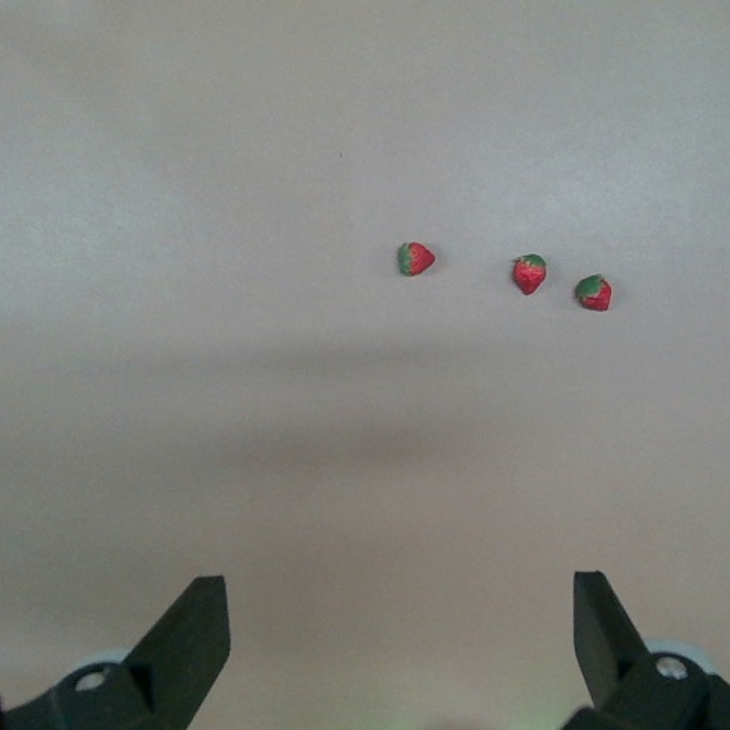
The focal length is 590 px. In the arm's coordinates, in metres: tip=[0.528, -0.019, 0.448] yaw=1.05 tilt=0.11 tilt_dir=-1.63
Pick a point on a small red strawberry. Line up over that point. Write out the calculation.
Small red strawberry: pixel (530, 272)
Where the gripper would land: (469, 352)
Gap right in the image ~ 0.059 m
Gap up in the image ~ 0.081 m
Image right, in the arm's axes = (cos(yaw), sin(yaw)) = (cos(1.05), sin(1.05)) = (0.498, 0.867)
Image up, in the arm's axes = (-sin(yaw), cos(yaw)) = (-0.867, 0.498)
Move = gap right * image right + gap up * image up = 0.059 * (0.498, 0.867) + 0.081 * (-0.867, 0.498) = (-0.041, 0.091) m
Goal = tip + move = (0.528, -0.019) + (-0.041, 0.091) = (0.487, 0.072) m
Length of the move = sqrt((-0.041)**2 + 0.091**2) = 0.100 m
Lined up before the move (within 0.02 m)? 0.100 >= 0.02, so no
